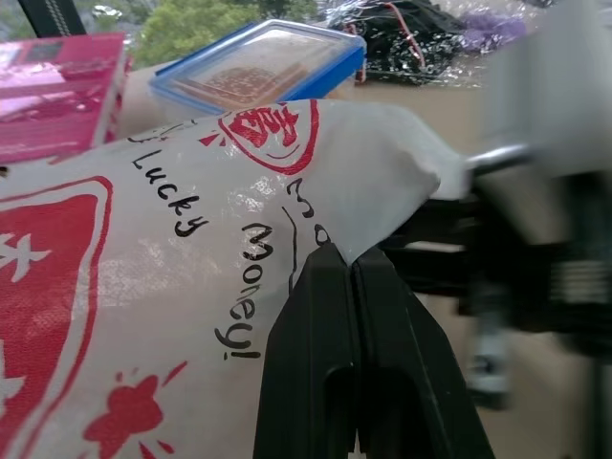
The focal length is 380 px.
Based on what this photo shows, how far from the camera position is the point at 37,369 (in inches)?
3.66

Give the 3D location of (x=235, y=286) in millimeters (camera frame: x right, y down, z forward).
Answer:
(-20, 16, 106)

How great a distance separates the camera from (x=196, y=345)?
0.318ft

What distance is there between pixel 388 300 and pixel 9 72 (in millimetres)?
428

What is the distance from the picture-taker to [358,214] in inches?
4.27

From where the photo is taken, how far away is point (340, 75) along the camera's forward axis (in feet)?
1.166

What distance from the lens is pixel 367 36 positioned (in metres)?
0.442

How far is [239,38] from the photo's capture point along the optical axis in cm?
39.7

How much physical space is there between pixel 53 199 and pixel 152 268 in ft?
0.149

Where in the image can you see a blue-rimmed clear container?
(263, 61)

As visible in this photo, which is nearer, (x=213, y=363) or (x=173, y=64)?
(x=213, y=363)

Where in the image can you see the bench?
(430,104)

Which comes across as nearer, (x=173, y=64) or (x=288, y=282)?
(x=288, y=282)

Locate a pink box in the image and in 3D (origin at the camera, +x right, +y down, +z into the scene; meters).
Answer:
(54, 91), at (-0.217, -0.120, 0.318)

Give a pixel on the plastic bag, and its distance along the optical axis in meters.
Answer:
(163, 287), 0.104 meters

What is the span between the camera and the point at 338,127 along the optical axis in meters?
0.129

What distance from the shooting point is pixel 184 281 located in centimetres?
10.5

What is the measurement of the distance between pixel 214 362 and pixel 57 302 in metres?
0.047

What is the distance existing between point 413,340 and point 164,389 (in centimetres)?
6.5

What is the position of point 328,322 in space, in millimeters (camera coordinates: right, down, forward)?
(4, 16, 66)

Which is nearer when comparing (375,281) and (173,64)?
(375,281)
